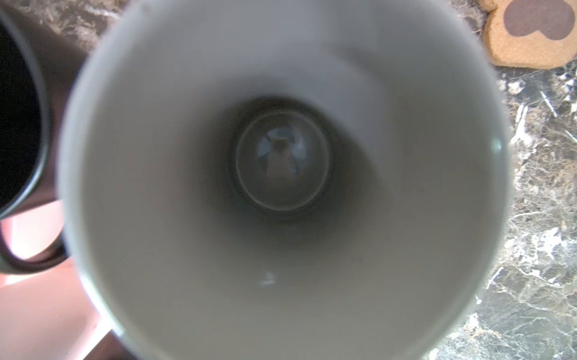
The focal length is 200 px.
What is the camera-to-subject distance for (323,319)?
5.6 centimetres

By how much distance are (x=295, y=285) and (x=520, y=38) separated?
27.6 centimetres

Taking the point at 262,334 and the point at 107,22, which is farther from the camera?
the point at 107,22

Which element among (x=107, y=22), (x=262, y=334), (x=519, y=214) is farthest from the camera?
(x=519, y=214)

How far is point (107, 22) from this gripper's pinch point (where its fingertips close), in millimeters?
231

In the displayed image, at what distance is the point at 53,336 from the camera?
5.20 inches

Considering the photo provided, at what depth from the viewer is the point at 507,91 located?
0.629 feet

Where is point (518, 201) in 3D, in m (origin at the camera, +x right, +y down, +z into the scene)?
(0.236, 0.022, 0.208)

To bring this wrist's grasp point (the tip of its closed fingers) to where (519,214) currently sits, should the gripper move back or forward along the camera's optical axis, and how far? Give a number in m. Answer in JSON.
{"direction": "forward", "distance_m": 0.115}

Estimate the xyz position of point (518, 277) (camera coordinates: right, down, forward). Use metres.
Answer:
(0.250, 0.101, 0.219)

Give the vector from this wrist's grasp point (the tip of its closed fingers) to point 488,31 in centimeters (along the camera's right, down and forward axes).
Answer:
(17.8, -17.3, 8.4)

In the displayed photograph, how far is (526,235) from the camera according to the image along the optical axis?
0.213 m

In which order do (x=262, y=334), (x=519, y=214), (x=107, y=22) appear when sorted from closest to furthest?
(x=262, y=334) → (x=107, y=22) → (x=519, y=214)

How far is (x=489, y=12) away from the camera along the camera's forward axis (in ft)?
0.592

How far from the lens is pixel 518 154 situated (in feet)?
0.659

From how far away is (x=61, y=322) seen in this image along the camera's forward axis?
0.457 ft

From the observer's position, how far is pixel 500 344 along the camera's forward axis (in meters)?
0.230

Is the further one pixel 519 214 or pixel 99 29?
pixel 519 214

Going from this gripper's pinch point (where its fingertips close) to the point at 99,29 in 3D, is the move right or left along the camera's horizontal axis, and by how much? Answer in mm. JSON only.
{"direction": "left", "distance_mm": 150}

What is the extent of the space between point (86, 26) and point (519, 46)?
1.208 feet

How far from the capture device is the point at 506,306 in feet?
0.733

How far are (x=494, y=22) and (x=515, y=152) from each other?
116mm

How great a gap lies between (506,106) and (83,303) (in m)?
0.401

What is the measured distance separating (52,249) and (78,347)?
77 millimetres

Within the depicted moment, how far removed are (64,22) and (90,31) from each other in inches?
0.76

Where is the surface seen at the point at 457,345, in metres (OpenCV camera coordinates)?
(0.190, 0.175, 0.226)
